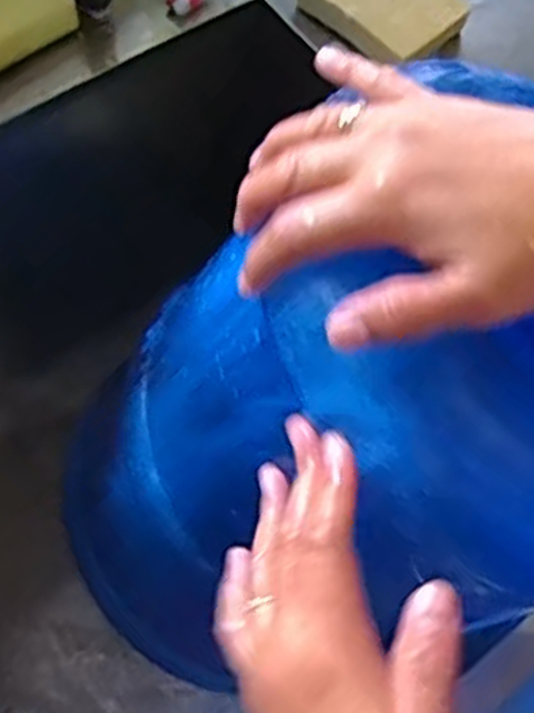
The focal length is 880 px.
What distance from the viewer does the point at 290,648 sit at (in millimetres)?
303

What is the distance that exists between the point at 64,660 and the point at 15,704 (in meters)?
0.049

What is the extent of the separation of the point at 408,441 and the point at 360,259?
0.069 metres

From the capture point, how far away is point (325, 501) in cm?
31.6

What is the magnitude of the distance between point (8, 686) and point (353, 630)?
1.717 feet

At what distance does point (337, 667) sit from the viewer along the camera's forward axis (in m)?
0.290

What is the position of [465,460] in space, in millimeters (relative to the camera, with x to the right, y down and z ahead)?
(73, 38, 329)

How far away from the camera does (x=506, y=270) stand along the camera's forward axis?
289mm

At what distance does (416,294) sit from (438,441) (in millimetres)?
60

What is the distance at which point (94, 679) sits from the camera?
0.739 metres

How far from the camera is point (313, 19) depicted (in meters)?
0.611

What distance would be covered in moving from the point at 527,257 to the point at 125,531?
0.314 meters

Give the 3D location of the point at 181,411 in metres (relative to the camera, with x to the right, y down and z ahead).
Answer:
(-0.042, 0.027, 0.437)

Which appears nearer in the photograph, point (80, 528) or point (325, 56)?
point (325, 56)

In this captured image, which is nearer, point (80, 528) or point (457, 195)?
point (457, 195)

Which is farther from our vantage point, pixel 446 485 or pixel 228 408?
pixel 228 408

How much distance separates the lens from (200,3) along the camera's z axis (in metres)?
0.604

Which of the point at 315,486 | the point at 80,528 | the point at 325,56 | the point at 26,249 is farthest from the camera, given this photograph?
the point at 26,249

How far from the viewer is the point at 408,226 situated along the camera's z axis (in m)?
0.298

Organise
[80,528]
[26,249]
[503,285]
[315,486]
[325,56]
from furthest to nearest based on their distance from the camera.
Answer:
[26,249], [80,528], [325,56], [315,486], [503,285]

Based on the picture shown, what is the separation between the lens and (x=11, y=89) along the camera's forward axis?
1.921 feet

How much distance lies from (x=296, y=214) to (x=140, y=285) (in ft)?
1.616

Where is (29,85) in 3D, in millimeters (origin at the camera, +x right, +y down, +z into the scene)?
(-164, -187, 592)
